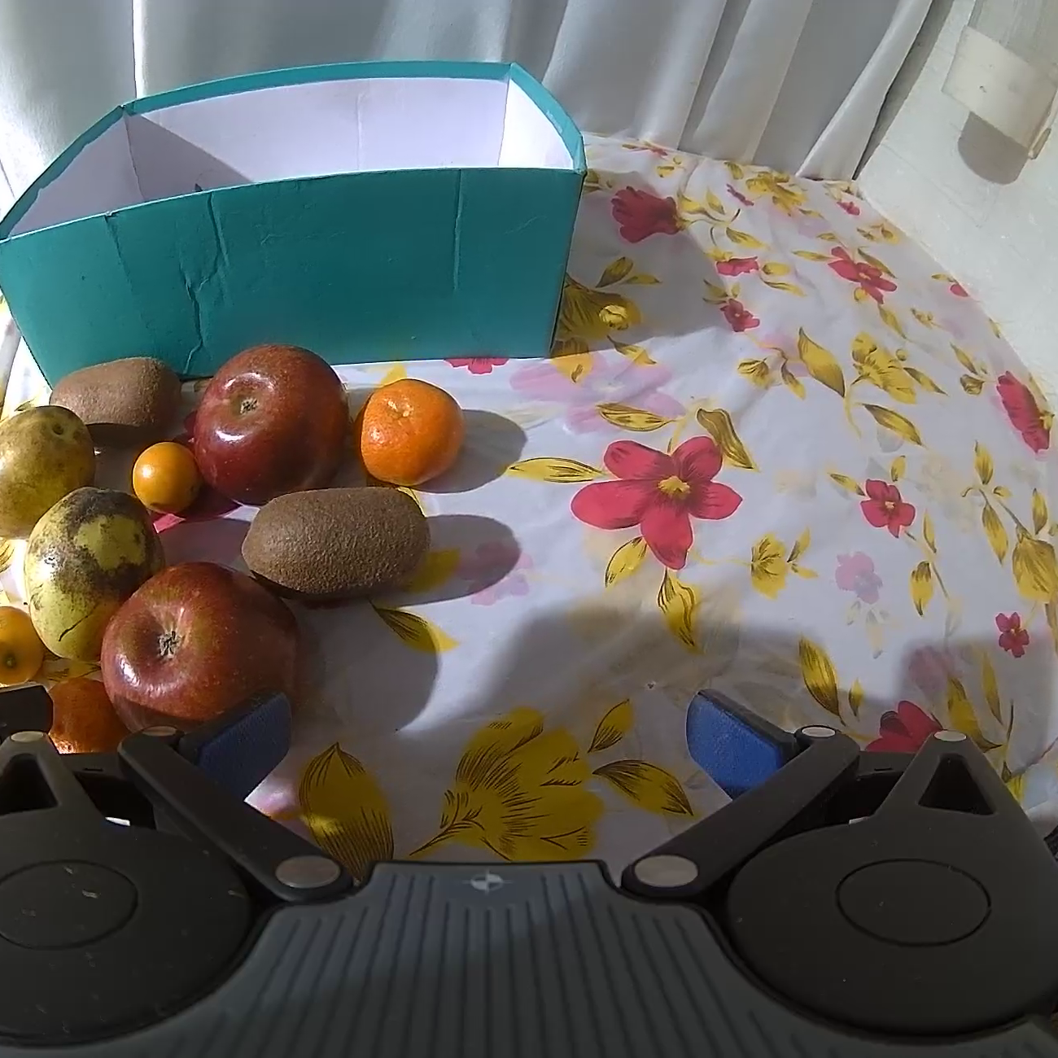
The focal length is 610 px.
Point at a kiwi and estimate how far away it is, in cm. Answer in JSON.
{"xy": [322, 541], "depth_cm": 19.9}
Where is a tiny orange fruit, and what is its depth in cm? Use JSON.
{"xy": [408, 431], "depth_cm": 23.6}
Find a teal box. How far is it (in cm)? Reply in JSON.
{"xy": [354, 211], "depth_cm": 21.7}
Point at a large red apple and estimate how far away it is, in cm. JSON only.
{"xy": [273, 427], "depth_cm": 21.9}
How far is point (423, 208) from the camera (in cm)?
22.2
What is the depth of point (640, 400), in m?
0.300
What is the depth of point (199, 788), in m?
0.072
